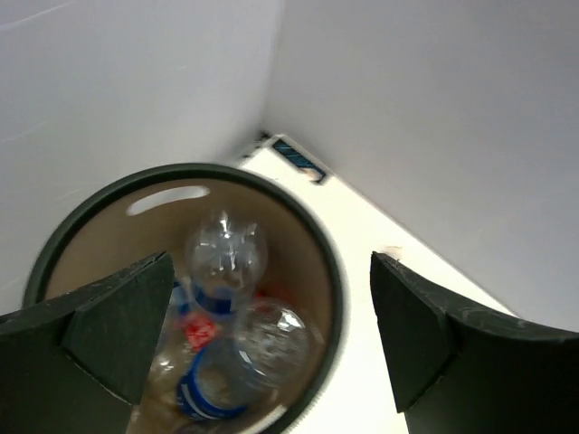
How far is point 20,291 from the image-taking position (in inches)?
15.21

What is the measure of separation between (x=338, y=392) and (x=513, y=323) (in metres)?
0.418

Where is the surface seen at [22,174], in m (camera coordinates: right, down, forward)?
(-0.216, -0.038, 0.291)

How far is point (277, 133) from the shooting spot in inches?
24.35

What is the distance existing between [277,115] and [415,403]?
0.541 meters

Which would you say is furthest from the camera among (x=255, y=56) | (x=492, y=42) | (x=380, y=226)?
(x=380, y=226)

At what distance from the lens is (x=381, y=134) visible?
1.576ft

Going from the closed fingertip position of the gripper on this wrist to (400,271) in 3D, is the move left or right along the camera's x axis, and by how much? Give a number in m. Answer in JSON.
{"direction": "right", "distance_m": 0.044}

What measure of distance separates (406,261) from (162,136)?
39.2 cm

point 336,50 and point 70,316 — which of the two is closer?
point 70,316

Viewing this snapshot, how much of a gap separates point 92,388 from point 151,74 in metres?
0.317

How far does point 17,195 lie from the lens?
0.301 m

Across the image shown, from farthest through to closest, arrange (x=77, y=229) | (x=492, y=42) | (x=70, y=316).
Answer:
(x=492, y=42), (x=77, y=229), (x=70, y=316)

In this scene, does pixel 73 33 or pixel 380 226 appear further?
pixel 380 226

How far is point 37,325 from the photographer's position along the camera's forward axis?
0.236 feet

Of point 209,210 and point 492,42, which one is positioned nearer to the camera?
point 209,210

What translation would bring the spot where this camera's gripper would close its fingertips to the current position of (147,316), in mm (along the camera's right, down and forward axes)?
(-42, 17, -26)

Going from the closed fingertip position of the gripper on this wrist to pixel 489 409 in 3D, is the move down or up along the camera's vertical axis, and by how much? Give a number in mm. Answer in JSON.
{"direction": "down", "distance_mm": 18}

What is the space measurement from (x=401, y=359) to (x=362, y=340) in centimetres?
39.6

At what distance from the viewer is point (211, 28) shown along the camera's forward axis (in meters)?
0.361

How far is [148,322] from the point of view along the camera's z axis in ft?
0.409

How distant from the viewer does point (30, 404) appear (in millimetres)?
69

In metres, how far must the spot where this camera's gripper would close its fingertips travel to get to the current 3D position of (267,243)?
0.153

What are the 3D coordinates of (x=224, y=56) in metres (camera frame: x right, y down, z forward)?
(-0.068, -0.191, 0.412)

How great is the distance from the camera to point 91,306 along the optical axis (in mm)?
88

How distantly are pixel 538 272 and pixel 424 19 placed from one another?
0.351 meters

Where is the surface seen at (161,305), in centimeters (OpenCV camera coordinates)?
(-4.7, 3.3, 13.7)
